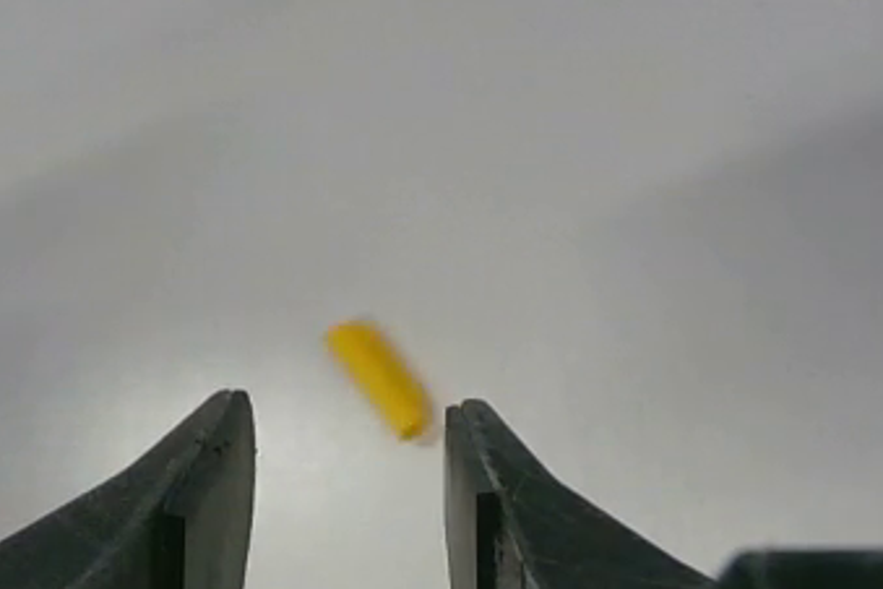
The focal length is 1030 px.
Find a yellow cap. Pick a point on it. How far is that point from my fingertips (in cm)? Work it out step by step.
Where the fingertips would meet: at (368, 408), depth ≈ 14.9 cm
Yellow cap: at (376, 376), depth ≈ 30.7 cm
Forward = object depth - fingertip depth = 30.7 - 14.9 = 15.8 cm
Right of the fingertips ≈ -0.1 cm
Down from the fingertips ≈ 0.8 cm
Total distance = √(forward² + right² + down²) = √(15.8² + (-0.1)² + 0.8²) = 15.8 cm
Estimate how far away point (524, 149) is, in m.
0.320
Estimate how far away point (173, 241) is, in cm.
36.1
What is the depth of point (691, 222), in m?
0.294
